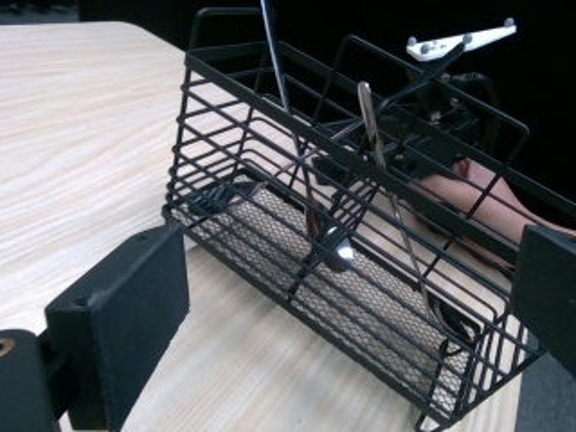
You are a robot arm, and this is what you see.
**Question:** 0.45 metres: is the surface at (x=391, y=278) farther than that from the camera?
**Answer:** No.

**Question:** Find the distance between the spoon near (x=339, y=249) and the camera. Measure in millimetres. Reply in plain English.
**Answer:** The camera sees the spoon near (x=339, y=249) at a depth of 248 millimetres.

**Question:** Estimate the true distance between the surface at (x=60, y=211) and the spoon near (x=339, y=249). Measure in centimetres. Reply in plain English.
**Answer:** In the real scene, the surface at (x=60, y=211) and the spoon near (x=339, y=249) are separated by 18.3 centimetres, point to point.

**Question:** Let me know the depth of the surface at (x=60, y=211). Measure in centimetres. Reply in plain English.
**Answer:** In this image, the depth of the surface at (x=60, y=211) is roughly 26.5 centimetres.

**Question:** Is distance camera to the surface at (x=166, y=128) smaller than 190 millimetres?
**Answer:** No.

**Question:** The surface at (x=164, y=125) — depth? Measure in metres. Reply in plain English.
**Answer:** The distance from the camera to the surface at (x=164, y=125) is 0.376 metres.

